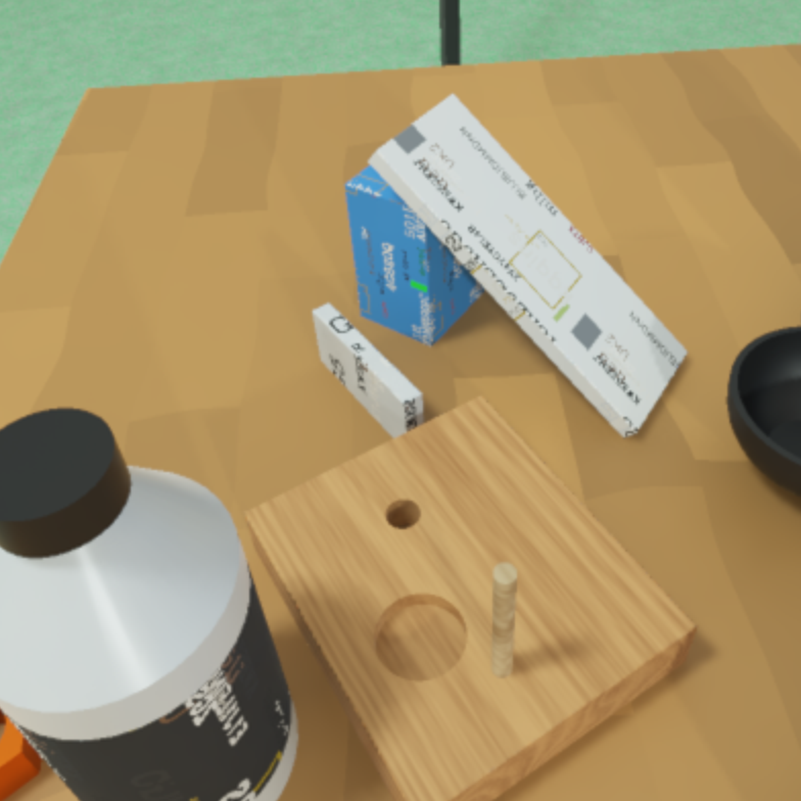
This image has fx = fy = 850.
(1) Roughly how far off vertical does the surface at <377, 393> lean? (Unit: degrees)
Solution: 1
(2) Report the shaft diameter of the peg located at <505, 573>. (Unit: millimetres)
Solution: 7
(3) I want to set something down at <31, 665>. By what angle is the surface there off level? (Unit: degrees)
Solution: 56
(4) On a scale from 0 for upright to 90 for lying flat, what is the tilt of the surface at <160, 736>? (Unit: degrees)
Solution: 0
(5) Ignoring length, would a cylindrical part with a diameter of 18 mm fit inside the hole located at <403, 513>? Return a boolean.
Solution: false
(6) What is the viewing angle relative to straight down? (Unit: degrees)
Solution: 43
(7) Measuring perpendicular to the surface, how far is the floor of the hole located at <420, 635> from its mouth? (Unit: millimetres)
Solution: 7
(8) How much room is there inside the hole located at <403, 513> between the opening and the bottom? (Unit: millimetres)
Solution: 16
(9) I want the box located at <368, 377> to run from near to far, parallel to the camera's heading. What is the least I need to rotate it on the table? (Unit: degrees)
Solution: 31
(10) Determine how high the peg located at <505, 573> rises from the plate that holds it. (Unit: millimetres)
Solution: 54
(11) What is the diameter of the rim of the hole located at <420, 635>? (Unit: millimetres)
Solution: 30
